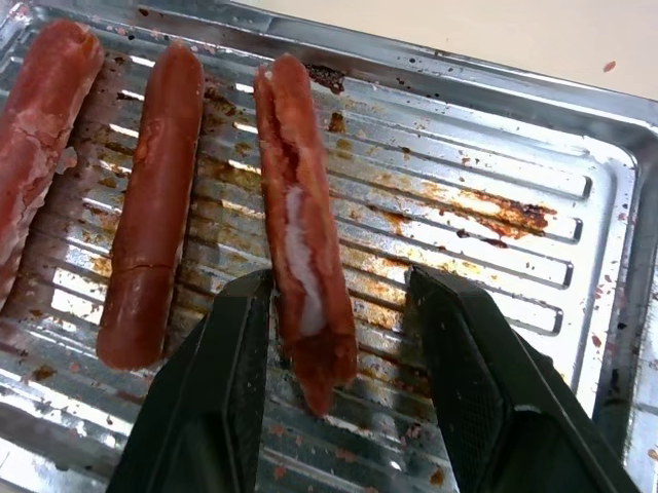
Operator: The sausage narrower than 4 cm? Format: JSON
Robot: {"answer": true}
Operator: To get to the tray seen at 508,179, must the sausage move right or left in the picture? Format: JSON
Robot: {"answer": "right"}
